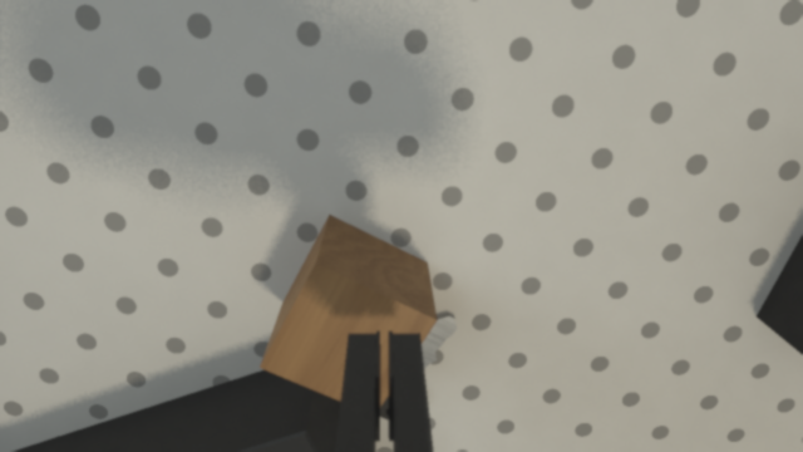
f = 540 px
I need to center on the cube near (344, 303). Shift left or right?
That's left.

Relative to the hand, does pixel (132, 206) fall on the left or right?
From what I can see, left.

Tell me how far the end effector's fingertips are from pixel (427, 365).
Around 75 millimeters, I'd say.

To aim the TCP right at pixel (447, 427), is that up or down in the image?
Down, in the image.

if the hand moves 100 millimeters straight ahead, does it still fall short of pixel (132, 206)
No.

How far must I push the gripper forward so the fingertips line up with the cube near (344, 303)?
That'd be 24 millimeters.

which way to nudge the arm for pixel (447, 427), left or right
Right, judging by the image.

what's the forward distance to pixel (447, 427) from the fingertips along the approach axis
62 millimeters ahead.

